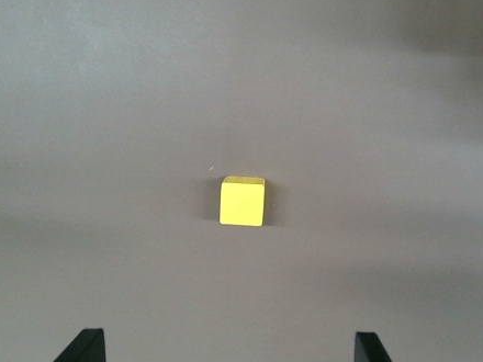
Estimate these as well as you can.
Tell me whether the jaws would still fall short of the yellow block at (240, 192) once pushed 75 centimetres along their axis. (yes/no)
no
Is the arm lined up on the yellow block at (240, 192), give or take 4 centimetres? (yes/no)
yes
